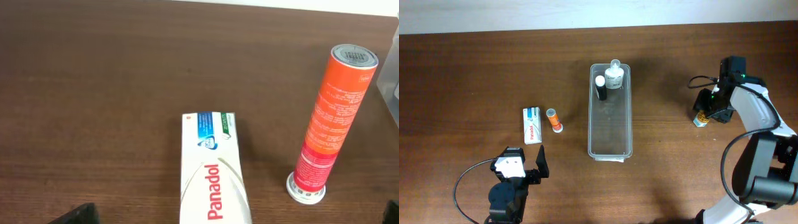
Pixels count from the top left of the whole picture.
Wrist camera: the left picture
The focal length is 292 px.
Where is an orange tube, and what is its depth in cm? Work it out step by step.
Location: (333, 119)
Edge pixels: (310, 117), (348, 131)
Span in the image = √((348 − 310)² + (131 − 117)²) = 40 px
Real span ≈ 2.7 cm
Depth = focal length × real span / span in the image = 292 × 2.7 / 40 = 19.7 cm
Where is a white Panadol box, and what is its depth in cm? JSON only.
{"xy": [215, 179], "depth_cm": 22.6}
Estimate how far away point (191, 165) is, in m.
0.24
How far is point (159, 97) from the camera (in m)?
0.34
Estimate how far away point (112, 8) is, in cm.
50.7
